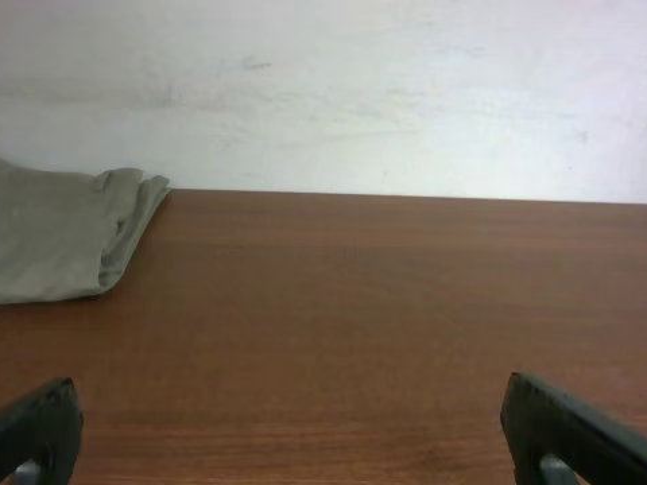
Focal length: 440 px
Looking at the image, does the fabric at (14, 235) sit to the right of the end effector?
No.

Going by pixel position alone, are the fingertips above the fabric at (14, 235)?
No.

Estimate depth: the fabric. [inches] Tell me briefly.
The fabric is at a depth of 17.3 inches.

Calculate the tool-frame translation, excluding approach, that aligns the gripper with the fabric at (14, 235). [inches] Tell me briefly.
Move 11.2 inches left and 4.5 inches down.

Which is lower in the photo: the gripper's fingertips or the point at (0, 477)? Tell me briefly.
The point at (0, 477) is lower in the photo.

